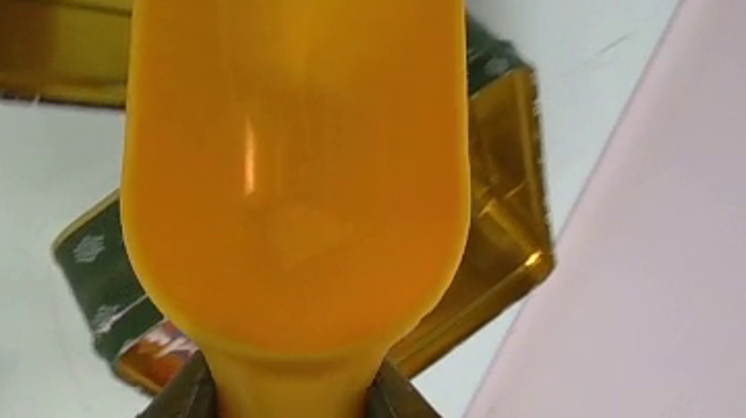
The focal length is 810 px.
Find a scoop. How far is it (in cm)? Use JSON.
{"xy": [295, 166], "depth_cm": 12.5}
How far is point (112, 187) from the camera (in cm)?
27.7
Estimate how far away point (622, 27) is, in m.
0.370
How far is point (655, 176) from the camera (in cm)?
45.5
